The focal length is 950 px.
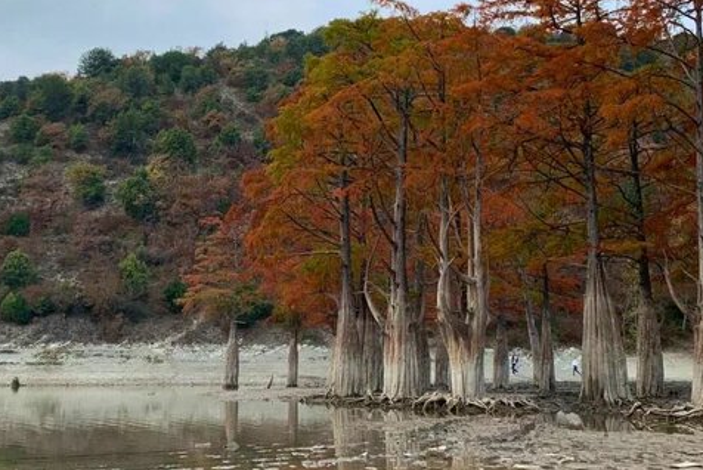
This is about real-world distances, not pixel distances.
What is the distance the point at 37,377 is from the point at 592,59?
115 feet

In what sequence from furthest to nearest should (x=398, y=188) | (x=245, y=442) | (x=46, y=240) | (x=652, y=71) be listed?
(x=46, y=240) > (x=398, y=188) > (x=652, y=71) > (x=245, y=442)

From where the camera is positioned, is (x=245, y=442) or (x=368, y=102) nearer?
(x=245, y=442)

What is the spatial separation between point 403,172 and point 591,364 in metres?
7.59

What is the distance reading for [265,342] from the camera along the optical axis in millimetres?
54792

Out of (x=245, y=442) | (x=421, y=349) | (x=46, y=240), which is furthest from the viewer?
(x=46, y=240)

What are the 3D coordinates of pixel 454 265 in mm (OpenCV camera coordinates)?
(3303, 966, 31010)

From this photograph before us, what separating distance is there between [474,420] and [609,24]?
9.97m

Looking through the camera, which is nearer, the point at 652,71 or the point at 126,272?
the point at 652,71

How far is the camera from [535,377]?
35.6 meters

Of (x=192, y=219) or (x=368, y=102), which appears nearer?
(x=368, y=102)

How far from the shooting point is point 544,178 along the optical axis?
2994 centimetres

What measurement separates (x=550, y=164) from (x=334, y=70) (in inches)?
276

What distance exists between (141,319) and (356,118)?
1250 inches

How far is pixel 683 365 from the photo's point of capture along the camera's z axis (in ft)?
156

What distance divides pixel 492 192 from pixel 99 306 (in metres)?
34.5

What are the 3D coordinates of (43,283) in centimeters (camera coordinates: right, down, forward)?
(-1955, 307, 5929)

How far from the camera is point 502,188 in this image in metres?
29.2

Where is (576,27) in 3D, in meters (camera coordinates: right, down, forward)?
(5.66, -5.23, 24.05)

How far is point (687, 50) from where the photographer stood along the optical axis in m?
23.6

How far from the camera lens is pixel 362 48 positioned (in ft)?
95.4

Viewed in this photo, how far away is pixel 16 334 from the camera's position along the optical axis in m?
54.7

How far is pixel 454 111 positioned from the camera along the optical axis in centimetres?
2650
